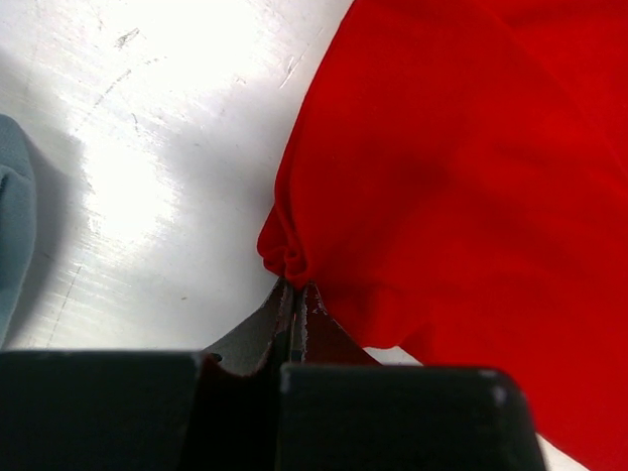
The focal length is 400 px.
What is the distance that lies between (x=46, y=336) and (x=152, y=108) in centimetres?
9.0

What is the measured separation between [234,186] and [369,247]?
0.06m

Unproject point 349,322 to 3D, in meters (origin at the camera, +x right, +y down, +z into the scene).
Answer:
(0.015, 0.037, 0.167)

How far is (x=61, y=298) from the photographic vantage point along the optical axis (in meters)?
0.14

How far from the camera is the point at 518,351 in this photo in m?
0.20

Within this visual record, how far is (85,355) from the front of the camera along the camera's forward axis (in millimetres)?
34

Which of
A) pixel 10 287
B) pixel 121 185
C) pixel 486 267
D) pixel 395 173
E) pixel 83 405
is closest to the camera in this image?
pixel 83 405

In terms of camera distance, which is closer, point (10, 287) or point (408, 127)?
point (10, 287)

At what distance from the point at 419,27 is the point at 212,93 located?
3.02 inches

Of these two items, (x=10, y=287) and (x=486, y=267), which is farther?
(x=486, y=267)

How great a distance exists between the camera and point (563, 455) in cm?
22.7

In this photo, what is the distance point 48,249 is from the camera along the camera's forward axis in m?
0.13

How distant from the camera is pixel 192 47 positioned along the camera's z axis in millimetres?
124

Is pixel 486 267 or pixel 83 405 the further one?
pixel 486 267

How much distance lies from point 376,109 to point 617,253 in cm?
13.9

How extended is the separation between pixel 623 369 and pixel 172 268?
0.24m

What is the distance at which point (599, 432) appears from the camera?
0.23 m

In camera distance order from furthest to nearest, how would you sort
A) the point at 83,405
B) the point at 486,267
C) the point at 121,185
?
1. the point at 486,267
2. the point at 121,185
3. the point at 83,405

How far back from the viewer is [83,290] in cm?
13.9

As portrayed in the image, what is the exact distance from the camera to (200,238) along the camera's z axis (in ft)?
0.47

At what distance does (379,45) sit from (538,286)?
13.2cm

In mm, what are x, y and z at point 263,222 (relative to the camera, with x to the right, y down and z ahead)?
(-19, -5, 146)

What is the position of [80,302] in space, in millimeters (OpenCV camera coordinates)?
(-84, 24, 140)
